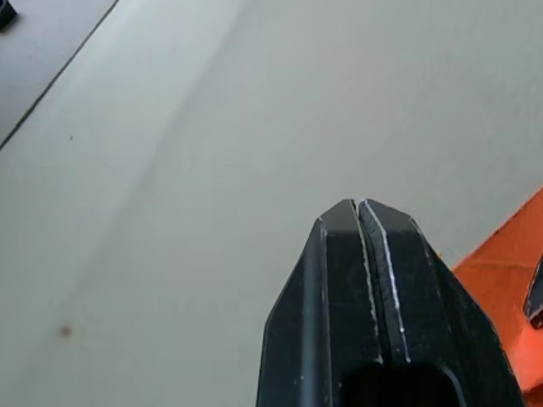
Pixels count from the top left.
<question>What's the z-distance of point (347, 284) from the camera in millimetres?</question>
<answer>roughly 66 millimetres</answer>
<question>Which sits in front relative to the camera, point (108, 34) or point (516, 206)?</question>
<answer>point (516, 206)</answer>
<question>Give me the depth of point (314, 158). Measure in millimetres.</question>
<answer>roughly 173 millimetres</answer>
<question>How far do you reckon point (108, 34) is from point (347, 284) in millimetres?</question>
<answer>roughly 191 millimetres</answer>
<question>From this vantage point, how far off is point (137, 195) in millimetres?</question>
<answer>roughly 172 millimetres</answer>
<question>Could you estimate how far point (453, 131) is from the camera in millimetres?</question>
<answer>roughly 171 millimetres</answer>
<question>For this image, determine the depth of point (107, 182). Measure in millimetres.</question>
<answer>roughly 177 millimetres</answer>
